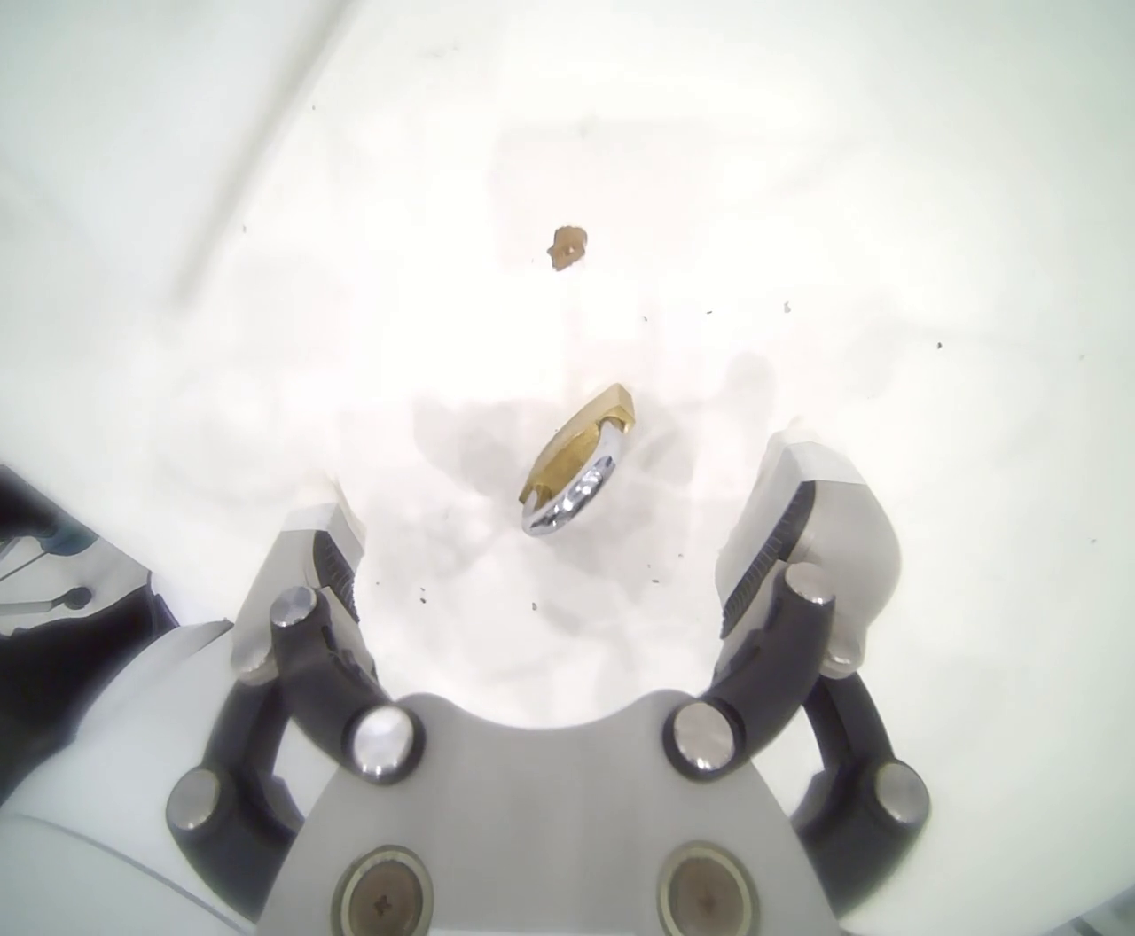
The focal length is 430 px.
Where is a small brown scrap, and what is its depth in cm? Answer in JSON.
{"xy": [569, 248], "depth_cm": 13.9}
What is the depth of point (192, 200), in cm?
14.5
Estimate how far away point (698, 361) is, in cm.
14.6
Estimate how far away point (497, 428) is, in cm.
16.3
